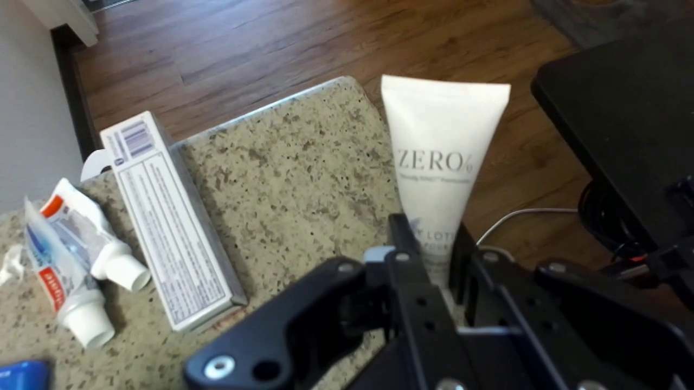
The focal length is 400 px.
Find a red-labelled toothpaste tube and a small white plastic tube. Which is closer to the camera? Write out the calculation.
Red-labelled toothpaste tube: at (68, 283), depth ≈ 23.0 cm
Small white plastic tube: at (73, 213), depth ≈ 25.8 cm
Comparison: 23.0 < 25.8
Closer to the camera: red-labelled toothpaste tube
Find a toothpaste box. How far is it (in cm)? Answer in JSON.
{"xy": [193, 275], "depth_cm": 21.8}
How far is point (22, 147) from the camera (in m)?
0.85
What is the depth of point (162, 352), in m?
0.23
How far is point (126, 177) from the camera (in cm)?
24.5
